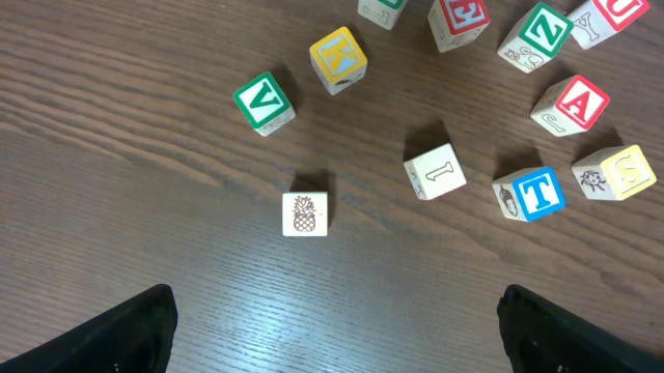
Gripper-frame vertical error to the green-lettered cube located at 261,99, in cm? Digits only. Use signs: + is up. 2.5
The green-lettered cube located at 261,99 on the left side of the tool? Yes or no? yes
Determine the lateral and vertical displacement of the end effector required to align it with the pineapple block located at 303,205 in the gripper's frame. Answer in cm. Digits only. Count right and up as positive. (-2.0, -4.0)
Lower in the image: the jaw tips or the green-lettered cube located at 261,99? the jaw tips
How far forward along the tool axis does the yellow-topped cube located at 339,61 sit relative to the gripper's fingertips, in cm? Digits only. 17.3
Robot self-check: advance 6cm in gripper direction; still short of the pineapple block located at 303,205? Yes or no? yes
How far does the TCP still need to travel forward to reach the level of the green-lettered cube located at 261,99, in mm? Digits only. 161
